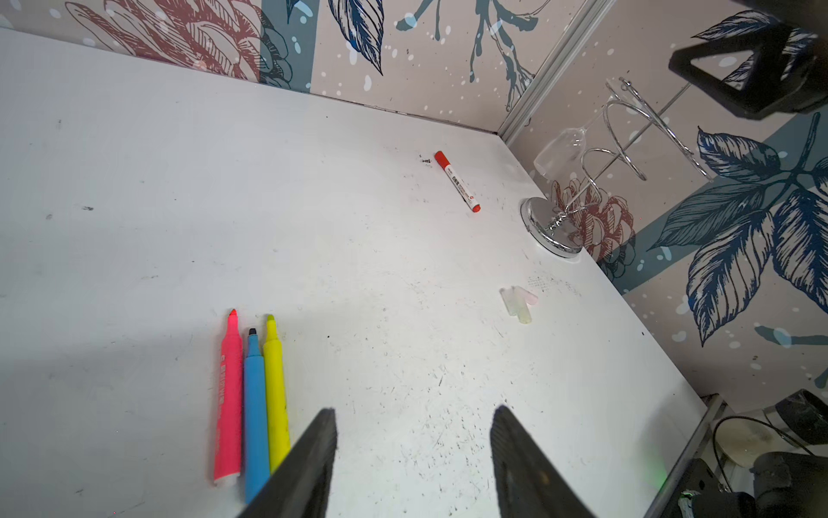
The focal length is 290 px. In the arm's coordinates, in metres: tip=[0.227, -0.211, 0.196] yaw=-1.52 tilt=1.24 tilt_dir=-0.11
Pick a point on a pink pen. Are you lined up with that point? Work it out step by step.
Pink pen: pixel (228, 428)
Spot straight below the gripper: (303, 487)
Error right in the picture ≈ -0.062 m
Error up in the picture ≈ 0.028 m
Picture right, in the arm's axes = (cos(yaw), sin(yaw)) = (cos(-1.52), sin(-1.52)) = (0.051, -0.999)
Picture up, in the arm's axes = (-sin(yaw), cos(yaw)) = (0.999, 0.051)
Move = error right × picture right + error up × picture up = -0.062 × (0.051, -0.999) + 0.028 × (0.999, 0.051) = (0.025, 0.063) m
New position = tip + move = (0.227, -0.211) + (0.025, 0.063) = (0.252, -0.148) m
Distance to move = √(0.025² + 0.063²) = 0.068 m
Lined up (within 0.02 m)? 0.068 ≥ 0.02, so no
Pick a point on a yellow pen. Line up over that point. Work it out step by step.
Yellow pen: pixel (274, 373)
Spot straight below the gripper: (303, 487)
Error right in the picture ≈ -0.042 m
Error up in the picture ≈ 0.068 m
Picture right, in the arm's axes = (cos(yaw), sin(yaw)) = (cos(-1.52), sin(-1.52)) = (0.051, -0.999)
Picture up, in the arm's axes = (-sin(yaw), cos(yaw)) = (0.999, 0.051)
Move = error right × picture right + error up × picture up = -0.042 × (0.051, -0.999) + 0.068 × (0.999, 0.051) = (0.066, 0.045) m
New position = tip + move = (0.227, -0.211) + (0.066, 0.045) = (0.293, -0.166) m
Distance to move = √(0.066² + 0.045²) = 0.080 m
Lined up before moving (within 0.02 m)? 0.080 ≥ 0.02, so no
